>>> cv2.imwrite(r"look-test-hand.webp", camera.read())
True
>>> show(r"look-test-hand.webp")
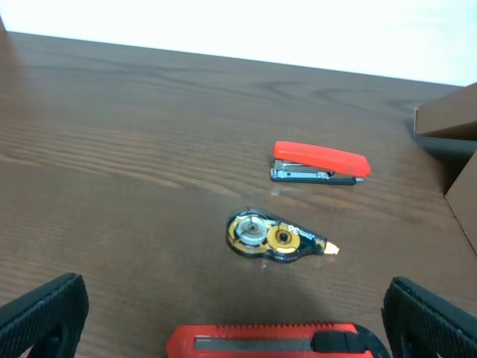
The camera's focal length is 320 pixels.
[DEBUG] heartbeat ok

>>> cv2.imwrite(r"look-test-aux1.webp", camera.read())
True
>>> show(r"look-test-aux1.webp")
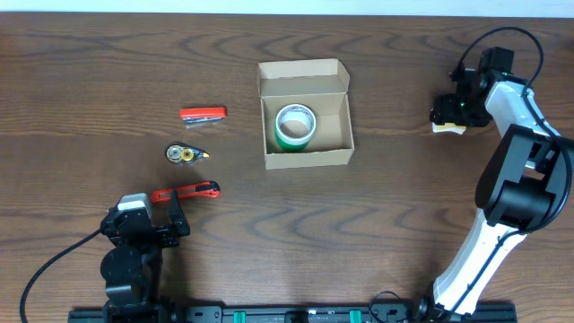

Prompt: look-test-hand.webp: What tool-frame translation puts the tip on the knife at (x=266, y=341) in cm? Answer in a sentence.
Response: It needs 2 cm to the right, 12 cm down and 7 cm forward.

